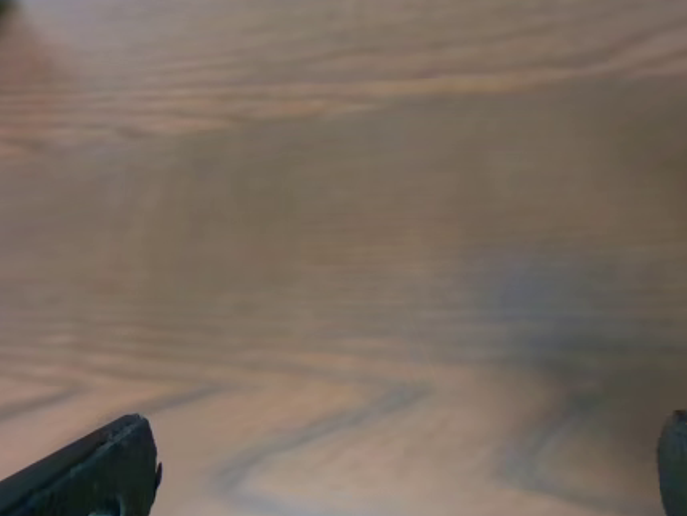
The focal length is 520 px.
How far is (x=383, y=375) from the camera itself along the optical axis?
0.256m

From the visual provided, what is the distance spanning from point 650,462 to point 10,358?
0.357 m

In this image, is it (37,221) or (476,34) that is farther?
(37,221)

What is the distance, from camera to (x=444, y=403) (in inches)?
9.46

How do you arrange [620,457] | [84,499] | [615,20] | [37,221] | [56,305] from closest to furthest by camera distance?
[84,499], [620,457], [615,20], [56,305], [37,221]

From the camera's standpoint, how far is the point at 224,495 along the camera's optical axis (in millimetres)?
256

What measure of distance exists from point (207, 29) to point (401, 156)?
21.7 cm

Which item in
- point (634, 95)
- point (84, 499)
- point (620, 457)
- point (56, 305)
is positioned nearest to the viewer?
point (84, 499)

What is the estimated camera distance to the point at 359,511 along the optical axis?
0.762 ft

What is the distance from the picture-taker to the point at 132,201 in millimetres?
365

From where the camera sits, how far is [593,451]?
21.1cm

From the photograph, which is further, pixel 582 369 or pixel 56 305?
pixel 56 305

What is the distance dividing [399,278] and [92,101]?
0.992 ft

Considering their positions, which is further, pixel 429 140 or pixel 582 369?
pixel 429 140

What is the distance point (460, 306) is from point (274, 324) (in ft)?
0.332

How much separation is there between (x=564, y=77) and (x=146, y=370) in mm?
295

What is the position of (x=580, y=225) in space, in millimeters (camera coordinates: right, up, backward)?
(122, 17, -255)

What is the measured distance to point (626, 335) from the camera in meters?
0.225

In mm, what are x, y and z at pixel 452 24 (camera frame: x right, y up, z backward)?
(74, 157, -344)

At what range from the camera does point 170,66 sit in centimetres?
41.6

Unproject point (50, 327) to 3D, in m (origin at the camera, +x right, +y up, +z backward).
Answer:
(-0.179, -0.043, -0.338)

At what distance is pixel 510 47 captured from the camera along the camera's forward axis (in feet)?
1.050

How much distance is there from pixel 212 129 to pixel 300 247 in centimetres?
12.5
